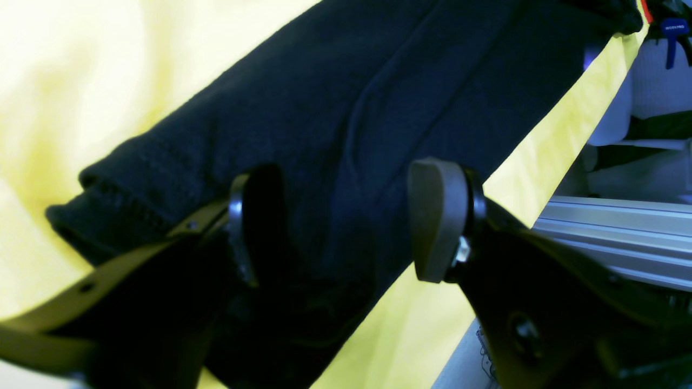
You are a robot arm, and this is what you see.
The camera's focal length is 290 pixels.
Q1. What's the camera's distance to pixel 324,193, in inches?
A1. It's about 6.7 inches away.

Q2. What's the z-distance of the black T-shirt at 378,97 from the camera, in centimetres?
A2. Looks like 18.7 centimetres.

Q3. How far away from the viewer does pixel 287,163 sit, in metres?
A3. It's roughly 0.157 metres from the lens.

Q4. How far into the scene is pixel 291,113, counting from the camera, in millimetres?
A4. Pixel 291,113 sits about 156 millimetres away.

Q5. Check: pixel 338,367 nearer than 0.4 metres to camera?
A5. yes

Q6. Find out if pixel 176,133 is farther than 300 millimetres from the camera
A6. no

